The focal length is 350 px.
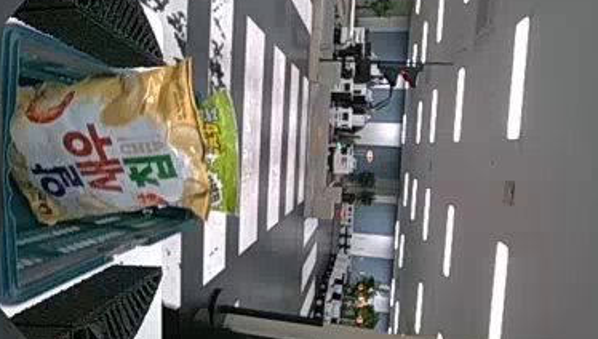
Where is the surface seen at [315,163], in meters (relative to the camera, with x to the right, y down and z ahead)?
(0.340, -0.118, 7.160)

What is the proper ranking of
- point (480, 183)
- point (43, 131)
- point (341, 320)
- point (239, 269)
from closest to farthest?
1. point (43, 131)
2. point (239, 269)
3. point (480, 183)
4. point (341, 320)

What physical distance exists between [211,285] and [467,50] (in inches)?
216.81

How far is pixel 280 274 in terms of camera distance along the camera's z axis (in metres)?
5.174

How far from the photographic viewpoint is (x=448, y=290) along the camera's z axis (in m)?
6.094

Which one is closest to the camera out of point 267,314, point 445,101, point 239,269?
point 267,314

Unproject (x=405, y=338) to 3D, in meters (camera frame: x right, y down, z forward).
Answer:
(0.887, 1.412, 2.917)

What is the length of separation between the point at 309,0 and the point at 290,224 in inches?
153.30

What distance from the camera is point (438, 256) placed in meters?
6.989

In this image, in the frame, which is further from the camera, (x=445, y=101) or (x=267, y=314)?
(x=445, y=101)

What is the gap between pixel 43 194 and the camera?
0.378m

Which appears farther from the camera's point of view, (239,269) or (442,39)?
(442,39)

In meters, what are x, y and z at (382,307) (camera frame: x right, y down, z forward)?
(3.305, 5.466, 13.778)

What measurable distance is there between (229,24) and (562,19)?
9.240 ft

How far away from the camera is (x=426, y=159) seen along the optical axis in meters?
9.127

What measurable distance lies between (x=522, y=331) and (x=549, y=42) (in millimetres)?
2701

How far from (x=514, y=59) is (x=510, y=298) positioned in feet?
8.403

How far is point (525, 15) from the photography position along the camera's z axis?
12.058ft

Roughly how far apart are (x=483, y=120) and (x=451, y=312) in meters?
3.186

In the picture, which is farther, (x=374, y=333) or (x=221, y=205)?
(x=374, y=333)

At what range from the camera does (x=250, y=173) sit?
351.7 cm

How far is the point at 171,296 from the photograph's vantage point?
7.116 feet

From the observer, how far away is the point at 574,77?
107.38 inches
